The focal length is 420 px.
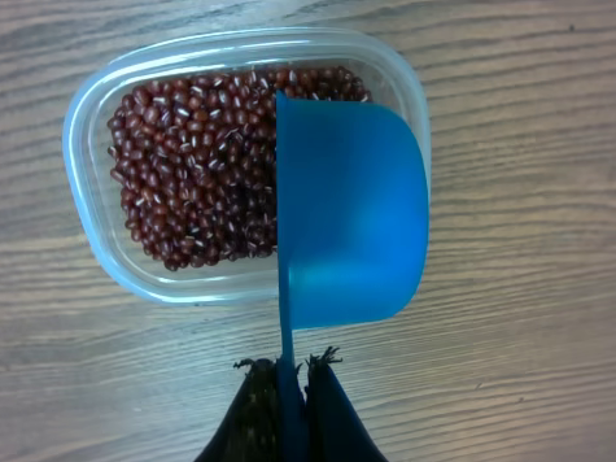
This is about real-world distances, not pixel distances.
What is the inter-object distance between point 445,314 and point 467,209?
81 mm

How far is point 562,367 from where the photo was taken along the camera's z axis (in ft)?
1.119

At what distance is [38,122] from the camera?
9.24 inches

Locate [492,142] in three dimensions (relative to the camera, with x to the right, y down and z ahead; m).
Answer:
(0.117, -0.057, 0.268)

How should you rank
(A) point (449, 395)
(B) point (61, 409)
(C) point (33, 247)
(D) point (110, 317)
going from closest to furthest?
(C) point (33, 247)
(D) point (110, 317)
(B) point (61, 409)
(A) point (449, 395)

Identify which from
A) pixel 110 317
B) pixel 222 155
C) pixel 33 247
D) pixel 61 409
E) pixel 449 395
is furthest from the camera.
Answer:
pixel 449 395

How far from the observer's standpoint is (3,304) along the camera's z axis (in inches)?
10.64

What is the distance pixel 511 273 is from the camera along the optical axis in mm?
304

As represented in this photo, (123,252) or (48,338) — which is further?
(48,338)

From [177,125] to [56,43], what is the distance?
0.319 feet

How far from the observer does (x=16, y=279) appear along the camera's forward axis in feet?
0.870

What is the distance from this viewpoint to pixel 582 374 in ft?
1.136

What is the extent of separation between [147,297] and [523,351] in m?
0.286

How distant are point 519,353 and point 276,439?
0.326 meters

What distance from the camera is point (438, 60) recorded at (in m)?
0.247

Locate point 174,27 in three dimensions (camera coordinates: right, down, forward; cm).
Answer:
(-7.3, -11.0, 22.6)

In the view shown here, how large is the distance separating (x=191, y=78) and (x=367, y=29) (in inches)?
4.31

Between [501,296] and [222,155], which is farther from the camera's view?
[501,296]

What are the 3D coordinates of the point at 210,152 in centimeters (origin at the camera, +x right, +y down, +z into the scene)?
(-4.6, -3.7, 19.8)

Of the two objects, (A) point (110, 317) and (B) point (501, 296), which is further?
(B) point (501, 296)

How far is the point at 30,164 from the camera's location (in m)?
0.242

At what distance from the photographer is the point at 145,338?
290 mm

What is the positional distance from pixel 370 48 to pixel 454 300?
201mm
